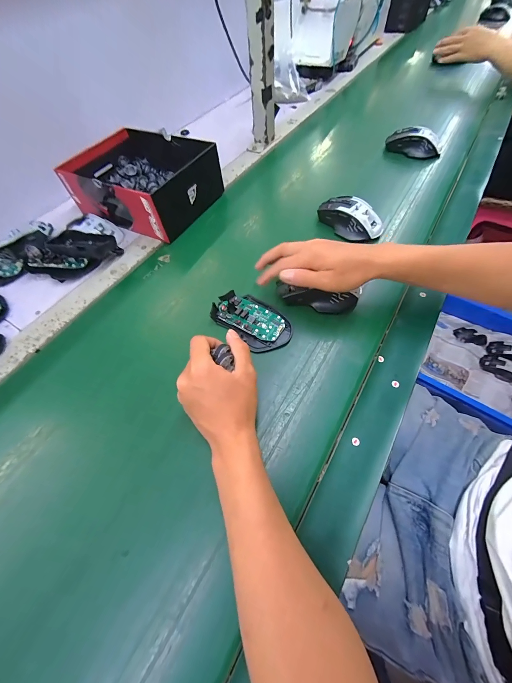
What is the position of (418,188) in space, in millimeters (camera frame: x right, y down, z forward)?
(315, -297, 524)

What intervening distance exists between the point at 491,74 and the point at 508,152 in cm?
22.4

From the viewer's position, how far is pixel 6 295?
447 mm

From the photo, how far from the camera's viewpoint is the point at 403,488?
0.396 metres

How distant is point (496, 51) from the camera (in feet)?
2.362

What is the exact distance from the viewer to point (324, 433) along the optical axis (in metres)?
0.305

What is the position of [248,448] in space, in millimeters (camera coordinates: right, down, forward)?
(-6, 99, 250)

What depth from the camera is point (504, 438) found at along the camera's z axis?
423 millimetres

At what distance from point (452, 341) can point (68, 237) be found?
3.763 feet

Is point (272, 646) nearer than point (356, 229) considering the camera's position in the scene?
Yes

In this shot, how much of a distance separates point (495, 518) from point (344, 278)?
1.075ft

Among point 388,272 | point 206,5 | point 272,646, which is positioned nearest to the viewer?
point 272,646

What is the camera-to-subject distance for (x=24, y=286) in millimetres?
453

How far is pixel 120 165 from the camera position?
575 mm

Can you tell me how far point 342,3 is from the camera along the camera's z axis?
73.9 centimetres

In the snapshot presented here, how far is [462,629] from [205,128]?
3.594ft

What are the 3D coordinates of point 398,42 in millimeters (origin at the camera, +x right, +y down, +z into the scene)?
(556, -1160, 1049)

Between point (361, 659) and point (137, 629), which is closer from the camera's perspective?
point (361, 659)

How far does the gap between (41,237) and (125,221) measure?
0.141 meters

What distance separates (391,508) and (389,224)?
45.6 cm

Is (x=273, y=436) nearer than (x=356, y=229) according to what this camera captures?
Yes

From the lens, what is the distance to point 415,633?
329mm

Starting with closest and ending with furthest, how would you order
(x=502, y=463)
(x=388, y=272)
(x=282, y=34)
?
(x=388, y=272) → (x=502, y=463) → (x=282, y=34)
